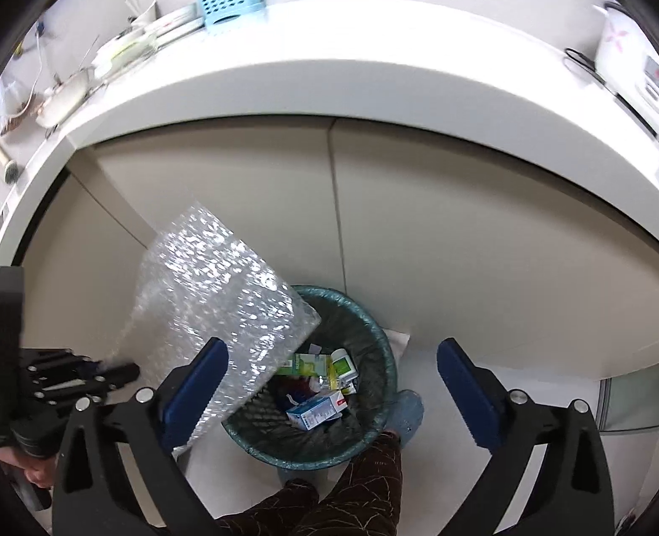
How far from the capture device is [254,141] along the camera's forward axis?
19.3cm

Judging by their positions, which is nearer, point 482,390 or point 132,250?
point 482,390

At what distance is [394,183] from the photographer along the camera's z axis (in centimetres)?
19.2

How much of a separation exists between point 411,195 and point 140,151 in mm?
316

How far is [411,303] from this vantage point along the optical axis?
1.313 ft

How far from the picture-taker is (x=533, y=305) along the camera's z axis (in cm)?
27.2

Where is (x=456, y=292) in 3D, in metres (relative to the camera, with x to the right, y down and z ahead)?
(0.170, 0.033, 0.317)

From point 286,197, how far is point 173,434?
0.233 meters

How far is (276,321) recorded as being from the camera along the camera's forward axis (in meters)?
0.182

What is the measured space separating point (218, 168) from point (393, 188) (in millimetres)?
176

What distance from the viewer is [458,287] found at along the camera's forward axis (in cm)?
30.3

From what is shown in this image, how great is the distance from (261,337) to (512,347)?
556 millimetres

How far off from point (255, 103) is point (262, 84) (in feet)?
0.052

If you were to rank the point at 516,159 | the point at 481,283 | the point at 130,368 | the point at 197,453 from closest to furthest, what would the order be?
the point at 516,159 → the point at 130,368 → the point at 481,283 → the point at 197,453

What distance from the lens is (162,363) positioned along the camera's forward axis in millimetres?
164

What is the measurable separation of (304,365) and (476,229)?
41.9 centimetres

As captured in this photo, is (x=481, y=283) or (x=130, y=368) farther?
(x=481, y=283)

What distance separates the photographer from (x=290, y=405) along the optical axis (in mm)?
507

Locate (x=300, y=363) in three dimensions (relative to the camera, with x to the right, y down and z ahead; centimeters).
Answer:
(-6.0, 19.2, 49.8)

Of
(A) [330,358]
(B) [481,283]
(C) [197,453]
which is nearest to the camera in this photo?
(B) [481,283]

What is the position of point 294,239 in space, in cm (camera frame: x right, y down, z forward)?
(-4.5, -3.7, 33.1)

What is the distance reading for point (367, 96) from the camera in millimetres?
115
